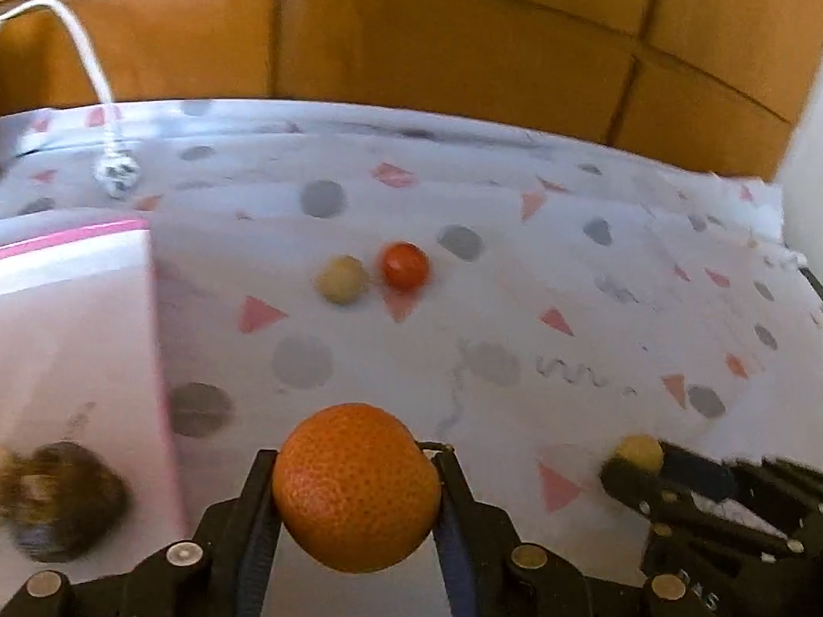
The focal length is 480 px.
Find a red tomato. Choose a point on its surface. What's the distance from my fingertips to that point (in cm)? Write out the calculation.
Where the fingertips would meet: at (352, 461), depth ≈ 13.1 cm
Red tomato: at (403, 264), depth ≈ 27.1 cm
Forward = object depth - fingertip depth = 27.1 - 13.1 = 14.0 cm
Right of the fingertips ≈ 2.9 cm
Down from the fingertips ≈ -7.7 cm
Straight-line distance = √(forward² + right² + down²) = √(14.0² + 2.9² + (-7.7)²) = 16.2 cm
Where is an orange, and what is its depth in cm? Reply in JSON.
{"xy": [355, 488], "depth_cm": 9.0}
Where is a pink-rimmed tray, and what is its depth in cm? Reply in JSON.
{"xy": [28, 344], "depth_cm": 20.7}
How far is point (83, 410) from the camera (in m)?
0.19
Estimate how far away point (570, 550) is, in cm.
17.5
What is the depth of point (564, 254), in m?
0.34
